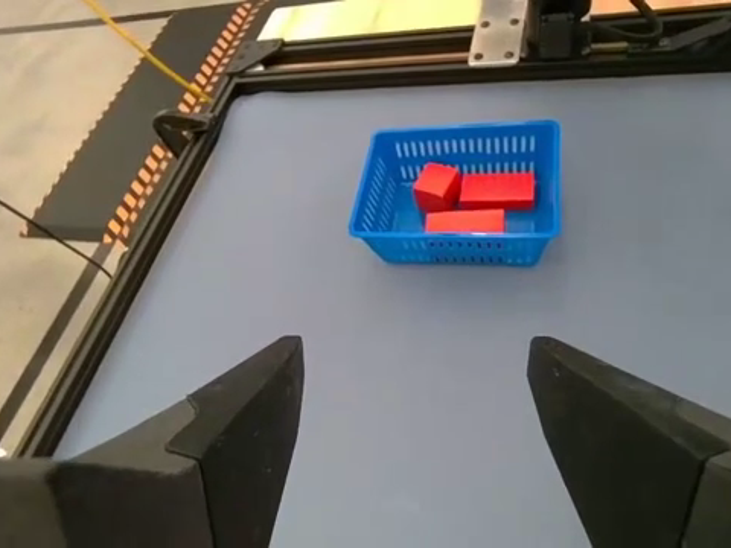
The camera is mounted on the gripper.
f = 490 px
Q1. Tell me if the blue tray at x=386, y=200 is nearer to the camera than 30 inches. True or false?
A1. True

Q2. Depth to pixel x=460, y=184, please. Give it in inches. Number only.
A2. 16.6

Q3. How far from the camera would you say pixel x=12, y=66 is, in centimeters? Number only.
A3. 288.2

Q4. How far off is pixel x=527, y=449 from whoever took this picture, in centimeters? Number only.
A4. 32.1

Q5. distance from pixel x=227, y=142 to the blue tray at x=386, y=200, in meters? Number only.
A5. 0.239

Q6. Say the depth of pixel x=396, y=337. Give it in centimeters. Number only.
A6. 38.8

